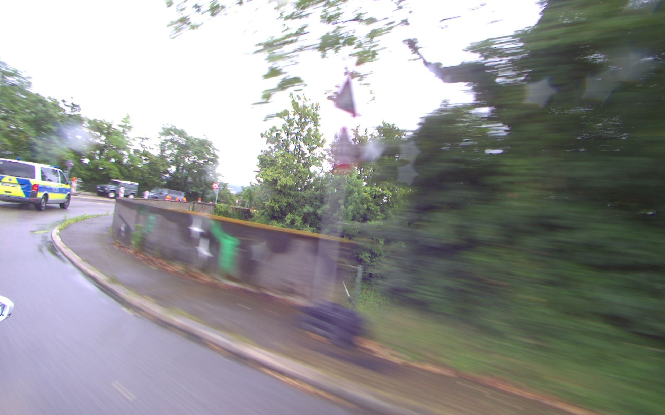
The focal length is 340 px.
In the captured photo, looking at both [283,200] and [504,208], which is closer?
[504,208]

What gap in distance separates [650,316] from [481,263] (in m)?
2.03

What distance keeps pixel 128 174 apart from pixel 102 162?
2969 millimetres

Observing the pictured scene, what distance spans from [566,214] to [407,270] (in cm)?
233

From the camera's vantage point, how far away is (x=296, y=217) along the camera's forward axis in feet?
97.3

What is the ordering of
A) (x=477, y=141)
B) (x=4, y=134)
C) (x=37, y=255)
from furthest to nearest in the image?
1. (x=4, y=134)
2. (x=37, y=255)
3. (x=477, y=141)

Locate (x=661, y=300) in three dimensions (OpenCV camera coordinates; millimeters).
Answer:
(3780, 928, 3952)

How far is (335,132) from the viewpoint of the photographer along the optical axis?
4012 mm

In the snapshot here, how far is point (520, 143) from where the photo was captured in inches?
183

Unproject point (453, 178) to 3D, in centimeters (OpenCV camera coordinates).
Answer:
(174, -54, 497)

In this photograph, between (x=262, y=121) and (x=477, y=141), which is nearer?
(x=262, y=121)

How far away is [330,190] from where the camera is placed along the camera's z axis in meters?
29.7

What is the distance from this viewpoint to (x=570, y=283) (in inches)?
167

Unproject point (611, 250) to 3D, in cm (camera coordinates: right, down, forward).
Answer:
(318, 37, 391)

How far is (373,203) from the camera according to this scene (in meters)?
32.2

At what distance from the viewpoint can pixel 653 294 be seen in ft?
13.3

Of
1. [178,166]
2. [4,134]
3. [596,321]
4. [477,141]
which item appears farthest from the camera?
[178,166]

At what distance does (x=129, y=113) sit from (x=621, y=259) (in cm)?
4588

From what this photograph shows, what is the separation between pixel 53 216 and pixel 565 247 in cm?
1723

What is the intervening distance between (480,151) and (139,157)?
147 ft

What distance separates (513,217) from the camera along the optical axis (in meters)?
4.20

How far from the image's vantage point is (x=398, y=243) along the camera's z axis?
20.7ft

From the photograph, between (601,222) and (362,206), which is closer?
(601,222)
